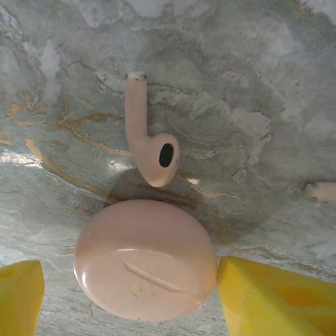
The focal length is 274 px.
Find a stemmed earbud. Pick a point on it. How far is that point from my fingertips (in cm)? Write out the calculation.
Where the fingertips would meet: at (130, 271), depth ≈ 9.3 cm
Stemmed earbud: at (148, 143), depth ≈ 7.8 cm
Ahead = object depth - fingertip depth = 7.8 - 9.3 = -1.5 cm
Right of the fingertips ≈ 0.5 cm
Down from the fingertips ≈ -4.2 cm
Straight-line distance = √(ahead² + right² + down²) = √((-1.5)² + 0.5² + (-4.2)²) = 4.5 cm
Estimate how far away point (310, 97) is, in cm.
7.4
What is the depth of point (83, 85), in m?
0.08
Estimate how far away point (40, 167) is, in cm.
9.5
